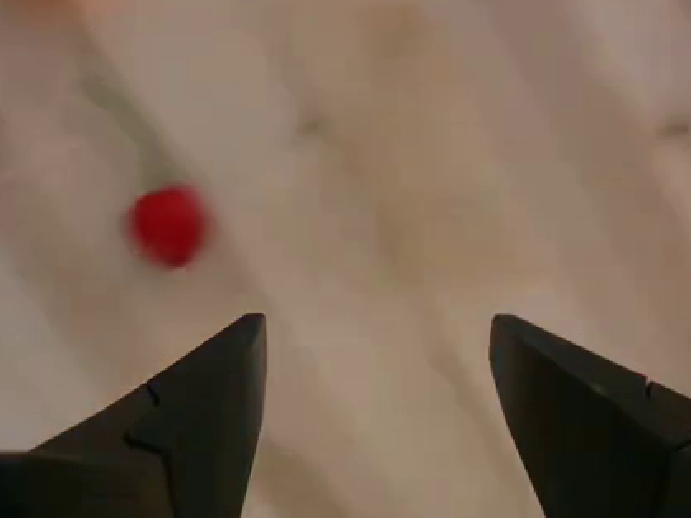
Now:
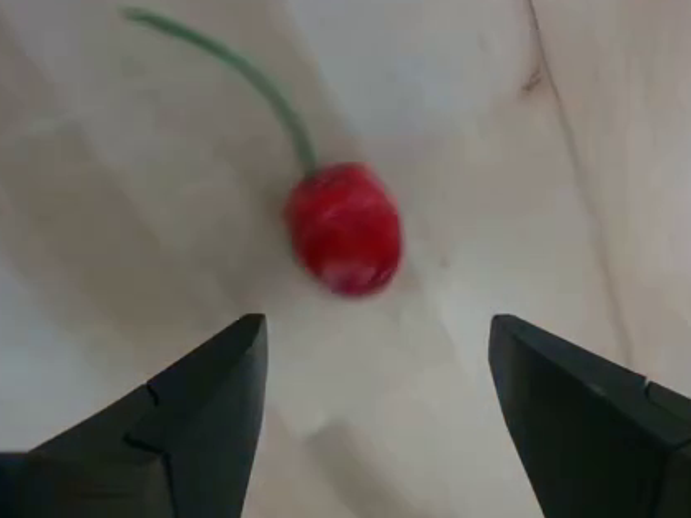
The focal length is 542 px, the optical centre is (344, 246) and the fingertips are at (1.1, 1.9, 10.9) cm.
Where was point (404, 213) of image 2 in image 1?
[224, 220]
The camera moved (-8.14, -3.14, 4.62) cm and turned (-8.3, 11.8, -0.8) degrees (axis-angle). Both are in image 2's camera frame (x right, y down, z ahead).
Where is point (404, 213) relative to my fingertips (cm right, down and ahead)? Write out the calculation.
Same point in image 1: (224, 220)
Lens distortion: small
With the camera's turn undone = (224, 220) rotated by (8.3, -11.8, 0.8) degrees = (97, 132)
Parallax in x = 97 - 404 = -307 px
Pixels from centre = 97 - 344 = -247 px
Depth = (focal length * move right - pixels from centre * move ahead) / parallax = (542 * (-8.14) - (-247) * 4.62) / (-307) = (-4411.88 - (-1141.14)) / (-307) = -3270.74 / (-307) = 10.7 cm
Right of the camera = (x - centre x) * depth / focal length = (404 - 344) * 10.7 / 542 = 1.2 cm
Down from the camera = (y - centre y) * depth / focal length = (213 - 246) * 10.7 / 542 = -0.7 cm
Offset = (right, down, depth) - fingertips = (1.2, -0.7, 10.7) - (1.1, 1.9, 10.9) = (0.1, -2.6, -0.2) cm
Would the fingertips close on that exact spot? no
